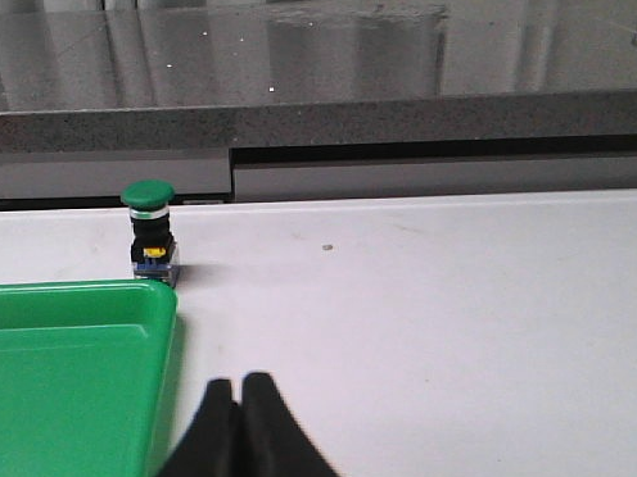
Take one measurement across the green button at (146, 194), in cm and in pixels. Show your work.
Actual size ≈ 3.8 cm
Opposite edges: (121, 194), (174, 194)
Size in the image = 174 − 121 = 53 px
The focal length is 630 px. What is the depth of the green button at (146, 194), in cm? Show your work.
Depth = focal length × actual size / size in the image = 630 × 3.8 / 53 = 45.2 cm
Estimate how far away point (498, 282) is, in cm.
46.6
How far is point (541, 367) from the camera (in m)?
0.383
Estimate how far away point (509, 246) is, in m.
0.510
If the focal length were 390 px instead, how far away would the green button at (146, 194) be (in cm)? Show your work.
Depth = focal length × actual size / size in the image = 390 × 3.8 / 53 = 28.0 cm
